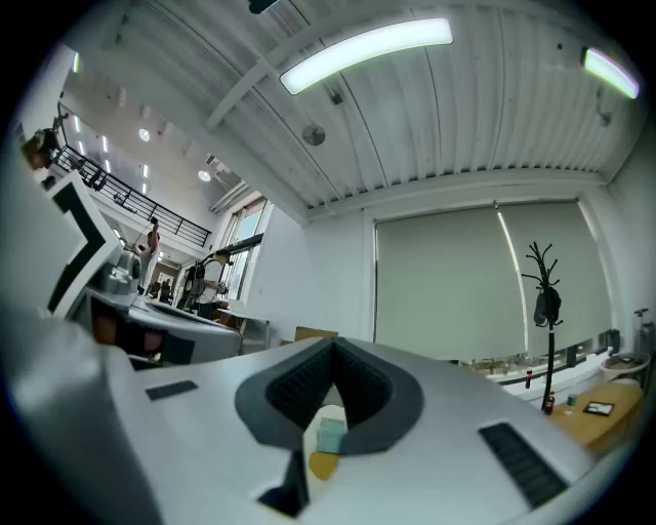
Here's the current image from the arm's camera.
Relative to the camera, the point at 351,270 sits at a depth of 196.0 centimeters.
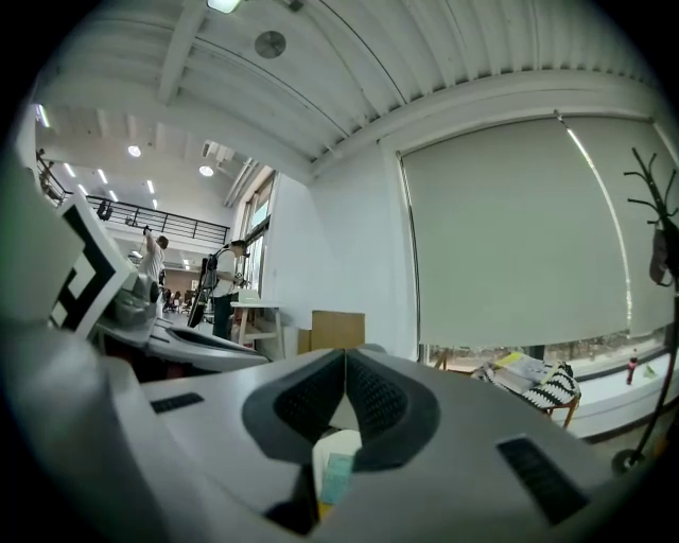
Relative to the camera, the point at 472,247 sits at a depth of 97.7 centimeters.
